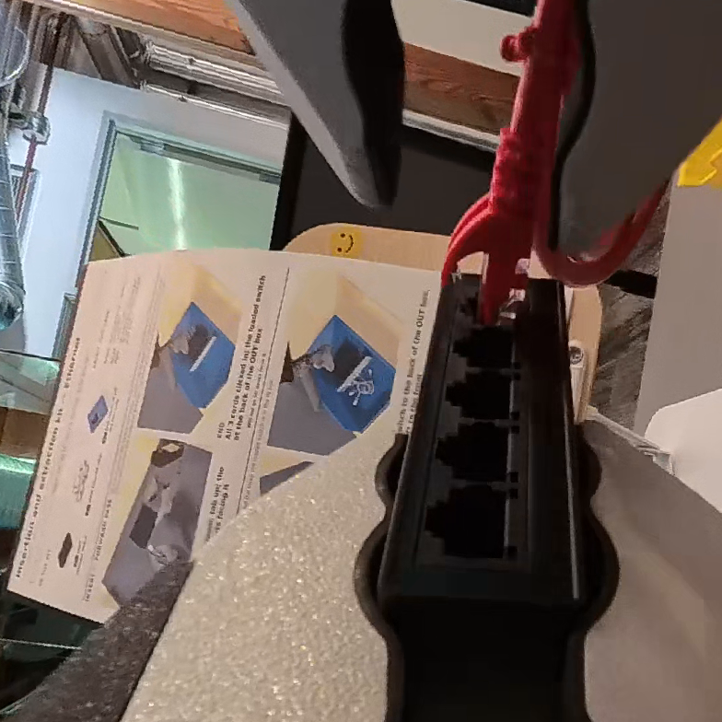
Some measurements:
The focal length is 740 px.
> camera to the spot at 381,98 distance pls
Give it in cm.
10.8
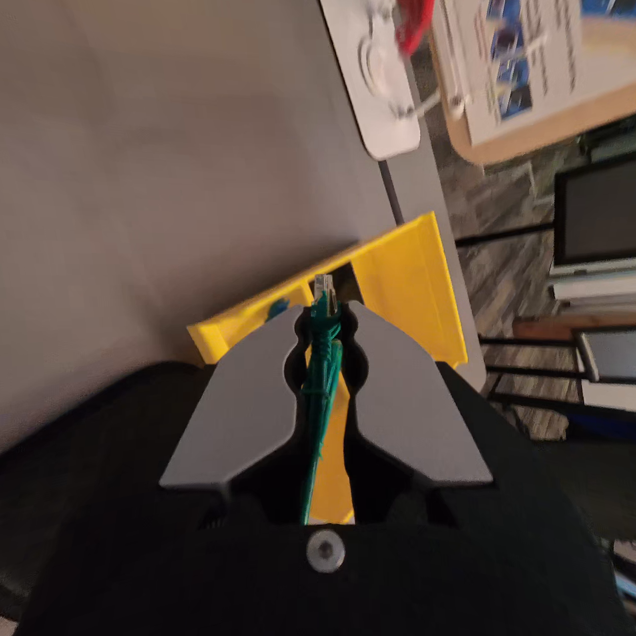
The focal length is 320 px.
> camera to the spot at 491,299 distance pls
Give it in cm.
257.4
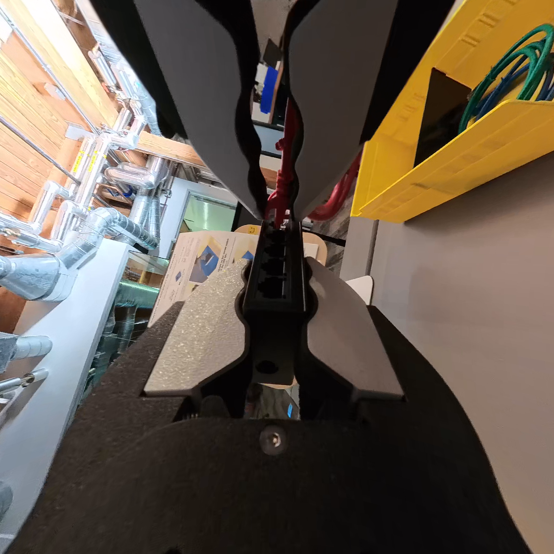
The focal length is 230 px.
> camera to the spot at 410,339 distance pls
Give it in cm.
37.7
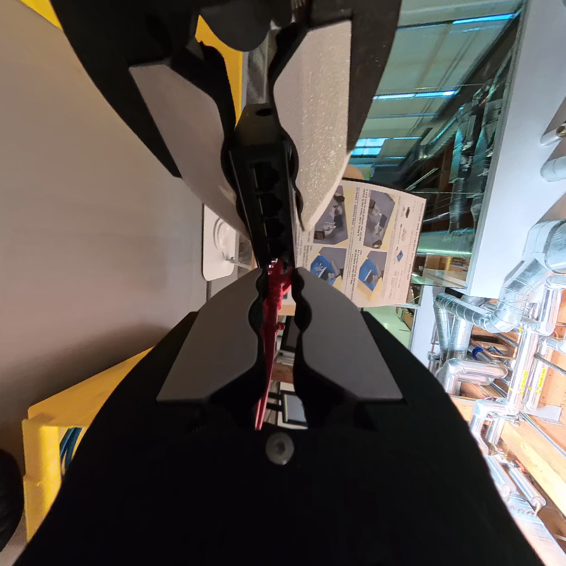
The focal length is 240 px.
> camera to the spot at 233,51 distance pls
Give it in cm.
40.0
